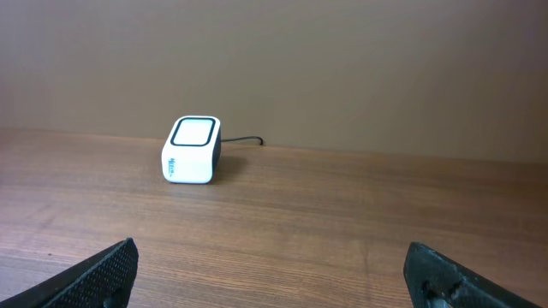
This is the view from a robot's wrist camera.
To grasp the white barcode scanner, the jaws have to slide left.
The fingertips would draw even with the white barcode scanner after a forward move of 36.3 centimetres.
